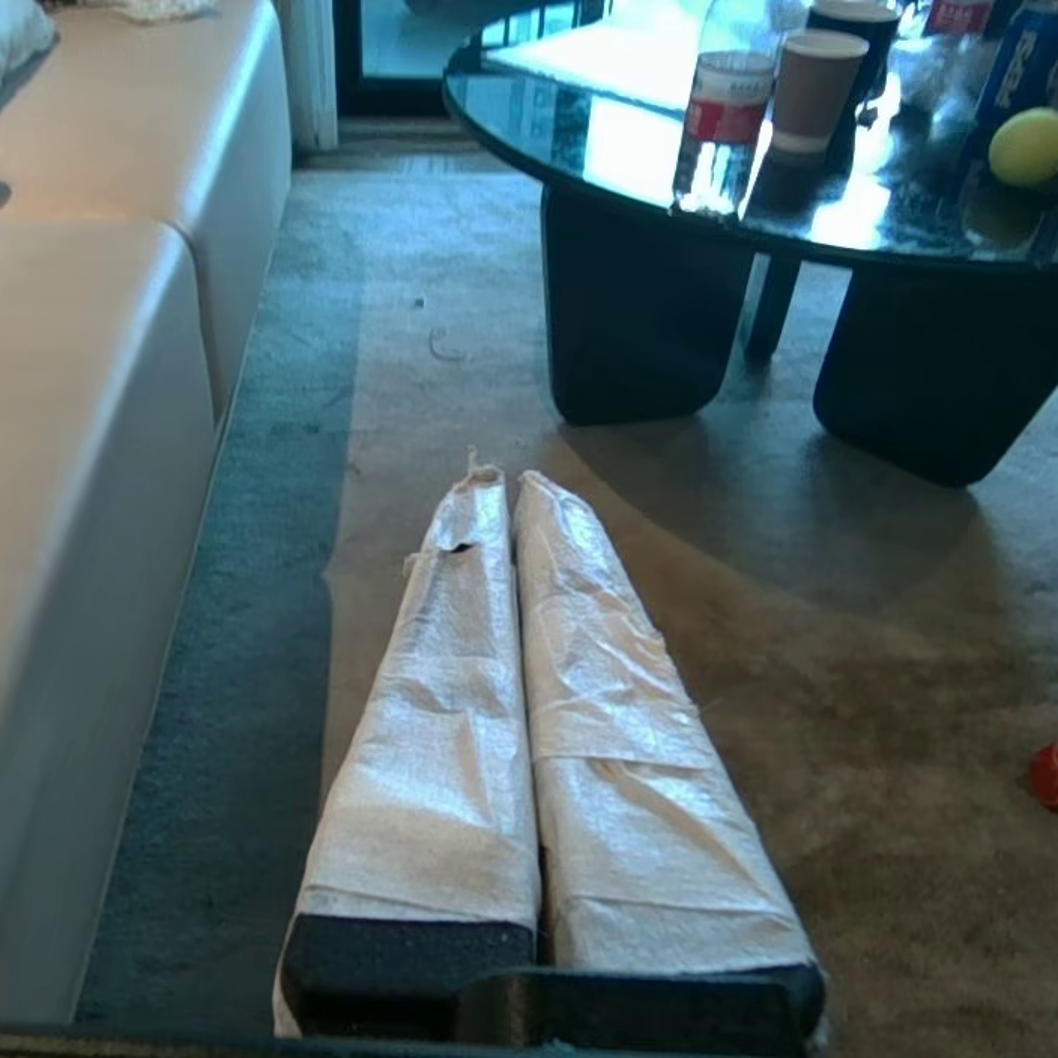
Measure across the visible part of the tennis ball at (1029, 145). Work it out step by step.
True size: about 6.7 cm
Opposite edges: (1015, 115), (1047, 180)
Size in the image = sqrt((1047 - 1015)^2 + (180 - 115)^2) = 72 px
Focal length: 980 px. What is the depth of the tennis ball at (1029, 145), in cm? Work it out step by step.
Depth = focal length * true size / size in the image = 980 * 6.7 / 72 = 91.2 cm
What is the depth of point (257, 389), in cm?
143.9
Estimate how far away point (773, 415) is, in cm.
140.4
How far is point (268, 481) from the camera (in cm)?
127.8
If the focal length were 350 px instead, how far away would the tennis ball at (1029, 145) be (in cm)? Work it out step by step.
Depth = focal length * true size / size in the image = 350 * 6.7 / 72 = 32.6 cm
